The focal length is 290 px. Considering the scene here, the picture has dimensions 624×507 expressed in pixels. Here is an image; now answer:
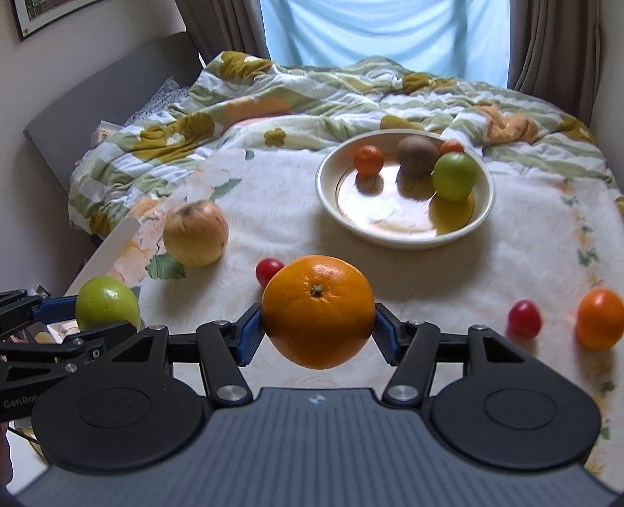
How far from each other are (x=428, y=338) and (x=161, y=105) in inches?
55.45

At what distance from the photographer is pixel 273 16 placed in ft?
4.073

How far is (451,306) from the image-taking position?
0.729 feet

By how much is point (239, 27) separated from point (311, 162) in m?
1.338

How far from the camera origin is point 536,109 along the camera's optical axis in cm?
76.1

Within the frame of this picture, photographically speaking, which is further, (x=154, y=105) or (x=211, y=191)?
(x=154, y=105)

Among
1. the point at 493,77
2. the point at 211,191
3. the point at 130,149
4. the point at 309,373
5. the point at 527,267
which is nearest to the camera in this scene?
the point at 309,373

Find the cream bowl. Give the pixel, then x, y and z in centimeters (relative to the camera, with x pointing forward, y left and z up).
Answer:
[405, 240], at (23.5, -7.5, 0.0)

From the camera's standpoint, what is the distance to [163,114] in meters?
0.963

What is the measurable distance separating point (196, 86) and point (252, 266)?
1.053m

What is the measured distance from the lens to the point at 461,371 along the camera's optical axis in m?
0.181

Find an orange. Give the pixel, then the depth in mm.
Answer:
(317, 309), 108 mm

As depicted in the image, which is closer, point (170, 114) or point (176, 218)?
point (176, 218)

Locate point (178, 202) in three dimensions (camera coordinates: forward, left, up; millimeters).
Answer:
(385, 199, 53)

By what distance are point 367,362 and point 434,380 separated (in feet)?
0.177

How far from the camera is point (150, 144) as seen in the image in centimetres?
86.8

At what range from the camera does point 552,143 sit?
2.040 feet

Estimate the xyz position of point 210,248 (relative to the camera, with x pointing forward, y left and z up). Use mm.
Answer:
(272, 103, -8)

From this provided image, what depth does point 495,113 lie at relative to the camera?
702 mm
